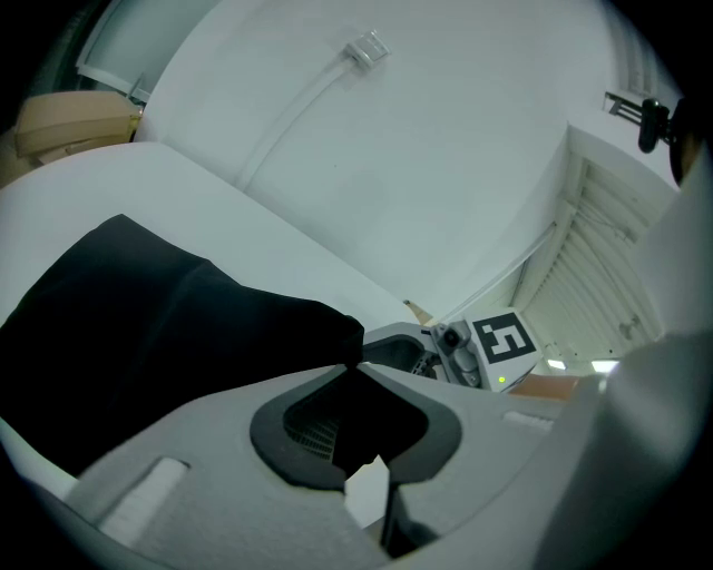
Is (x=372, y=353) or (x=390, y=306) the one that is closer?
(x=372, y=353)

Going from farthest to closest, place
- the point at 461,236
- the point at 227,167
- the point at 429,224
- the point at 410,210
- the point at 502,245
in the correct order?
the point at 502,245
the point at 461,236
the point at 429,224
the point at 410,210
the point at 227,167

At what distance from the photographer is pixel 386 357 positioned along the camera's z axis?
0.623 ft

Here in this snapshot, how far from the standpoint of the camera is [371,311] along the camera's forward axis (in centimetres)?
48.9

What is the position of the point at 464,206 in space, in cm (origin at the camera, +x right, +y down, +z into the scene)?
(50.8, -35.3, 66.5)

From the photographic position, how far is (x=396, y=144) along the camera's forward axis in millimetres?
424

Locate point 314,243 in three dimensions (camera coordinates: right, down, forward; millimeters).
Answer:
(-125, -122, 512)

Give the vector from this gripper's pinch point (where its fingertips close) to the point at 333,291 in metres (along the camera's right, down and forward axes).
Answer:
(-0.059, -0.031, 0.297)

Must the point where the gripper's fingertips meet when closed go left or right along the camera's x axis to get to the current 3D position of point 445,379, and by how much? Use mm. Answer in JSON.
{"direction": "right", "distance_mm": 84}

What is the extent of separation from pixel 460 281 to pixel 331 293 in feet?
3.808

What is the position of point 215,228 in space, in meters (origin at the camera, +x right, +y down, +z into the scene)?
(-0.242, -0.093, 0.237)

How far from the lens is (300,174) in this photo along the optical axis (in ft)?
1.389

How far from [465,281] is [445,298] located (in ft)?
0.709

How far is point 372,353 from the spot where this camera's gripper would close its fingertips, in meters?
0.078

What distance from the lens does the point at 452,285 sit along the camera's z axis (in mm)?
1172

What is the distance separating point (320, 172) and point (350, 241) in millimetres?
271

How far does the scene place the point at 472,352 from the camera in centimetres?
14.3

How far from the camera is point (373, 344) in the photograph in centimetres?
18.0

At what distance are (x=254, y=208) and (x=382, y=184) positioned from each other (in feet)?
1.310

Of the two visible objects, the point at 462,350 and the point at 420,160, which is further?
the point at 420,160

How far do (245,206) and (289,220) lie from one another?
170 mm

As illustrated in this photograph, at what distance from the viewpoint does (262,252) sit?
30.0 centimetres

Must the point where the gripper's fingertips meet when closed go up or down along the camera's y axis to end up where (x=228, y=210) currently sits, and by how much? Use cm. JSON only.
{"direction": "up", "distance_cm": 20.4}

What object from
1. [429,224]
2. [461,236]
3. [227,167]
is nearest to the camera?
[227,167]

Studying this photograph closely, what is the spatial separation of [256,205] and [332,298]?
0.325 m

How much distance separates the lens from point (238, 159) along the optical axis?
33.7 centimetres
